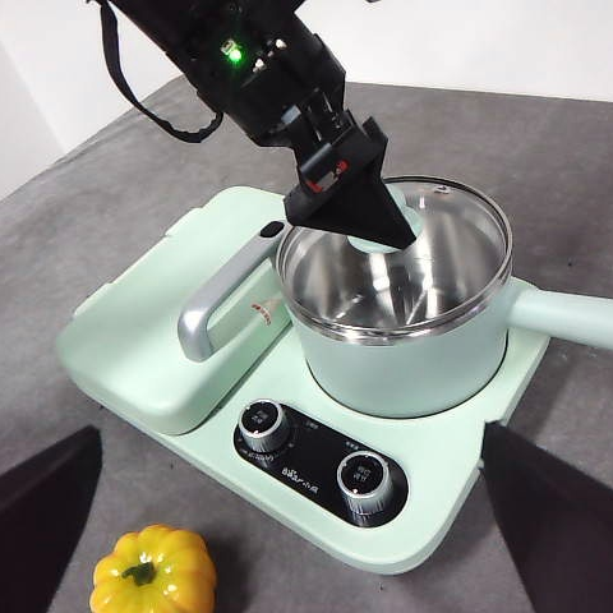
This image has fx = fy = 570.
[request] To approach the steamer seen at <402, 359> from its side facing away from the gripper, should you come in from the left or right, in the camera's view?
[reply] right
[request] If the gripper closed right now aiming at the steamer seen at <402, 359>, on which side of the steamer seen at <402, 359>, from the camera's view, would the gripper close, left or right?
[reply] left
[request] If pixel rows were numbered from the bottom of the photo upward, which of the steamer seen at <402, 359> or the pumpkin seen at <155, 576> would sit on a higher-numbered row?
[reply] the steamer
